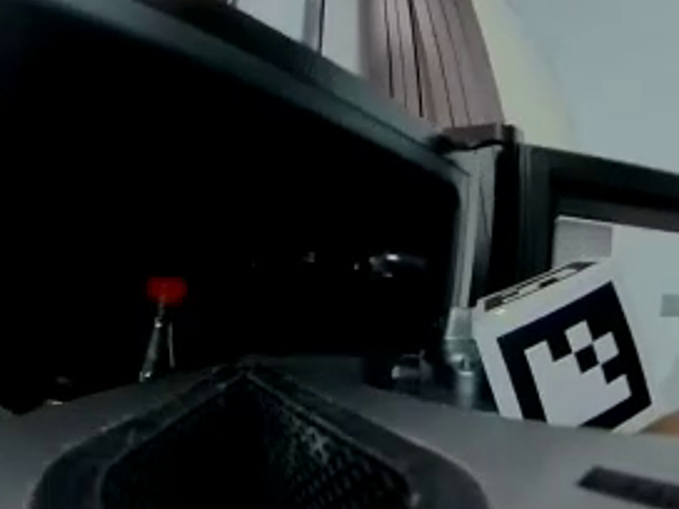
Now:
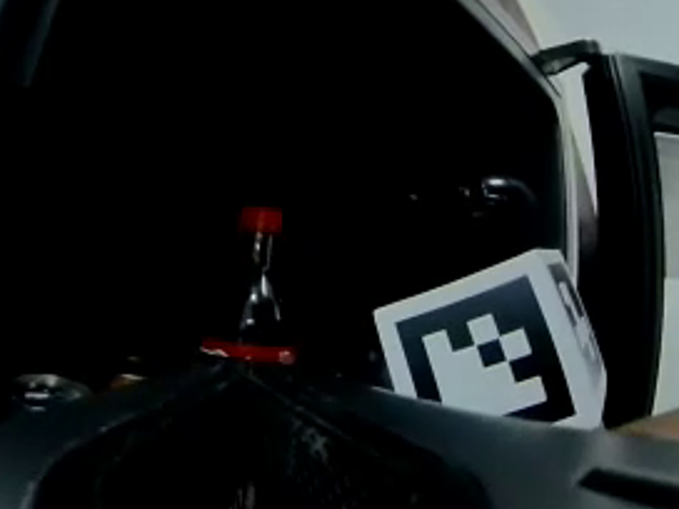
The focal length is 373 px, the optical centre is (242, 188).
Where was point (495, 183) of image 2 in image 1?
[389, 258]
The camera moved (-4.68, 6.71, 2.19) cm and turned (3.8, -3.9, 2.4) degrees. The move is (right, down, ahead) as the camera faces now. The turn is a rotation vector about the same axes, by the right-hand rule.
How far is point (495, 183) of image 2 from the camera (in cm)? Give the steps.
In image 1: (389, 258)
Lens distortion: too large to triangulate
Depth by eye ≈ 23.5 cm
